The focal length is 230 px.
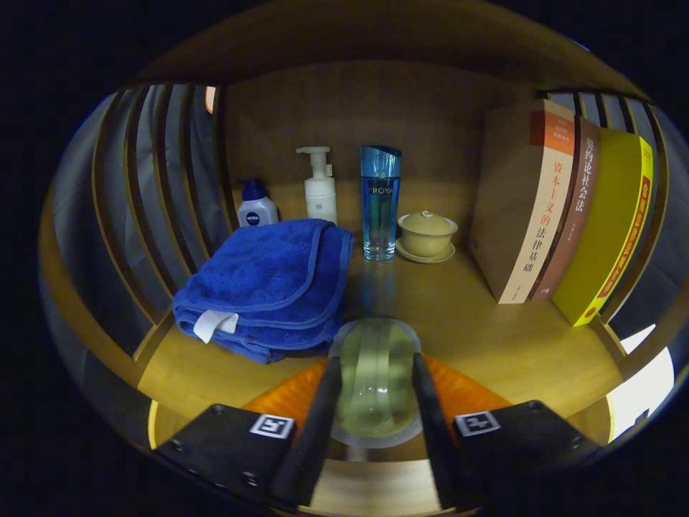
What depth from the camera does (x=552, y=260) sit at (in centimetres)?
19.5

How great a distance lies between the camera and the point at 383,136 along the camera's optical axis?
30.6 centimetres

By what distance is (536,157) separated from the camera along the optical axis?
0.486ft

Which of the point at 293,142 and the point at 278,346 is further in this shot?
the point at 293,142

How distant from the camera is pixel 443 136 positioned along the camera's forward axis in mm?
292

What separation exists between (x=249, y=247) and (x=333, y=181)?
0.17m

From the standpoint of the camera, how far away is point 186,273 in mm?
277

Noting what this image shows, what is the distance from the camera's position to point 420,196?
354 millimetres

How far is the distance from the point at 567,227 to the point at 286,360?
336mm

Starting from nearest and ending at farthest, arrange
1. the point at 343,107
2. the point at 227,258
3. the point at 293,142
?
the point at 227,258 → the point at 343,107 → the point at 293,142

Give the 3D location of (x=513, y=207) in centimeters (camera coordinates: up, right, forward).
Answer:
(7.0, 18.9, 21.1)

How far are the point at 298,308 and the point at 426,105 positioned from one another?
35.9 cm

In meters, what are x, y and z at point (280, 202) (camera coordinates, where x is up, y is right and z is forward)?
(0.110, -0.111, 0.383)

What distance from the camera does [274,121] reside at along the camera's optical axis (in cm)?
30.3

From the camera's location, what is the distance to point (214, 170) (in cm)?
32.2

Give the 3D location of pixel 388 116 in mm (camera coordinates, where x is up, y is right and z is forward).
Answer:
(245, 57, 287)

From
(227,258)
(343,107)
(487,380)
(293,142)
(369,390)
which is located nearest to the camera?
(369,390)

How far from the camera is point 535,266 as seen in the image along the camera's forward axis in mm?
200

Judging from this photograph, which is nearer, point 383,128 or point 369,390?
point 369,390

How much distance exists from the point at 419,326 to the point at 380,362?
0.12 meters

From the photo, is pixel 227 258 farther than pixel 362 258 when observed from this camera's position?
No

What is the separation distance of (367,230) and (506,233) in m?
0.19

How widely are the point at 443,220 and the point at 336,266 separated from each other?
0.621 feet
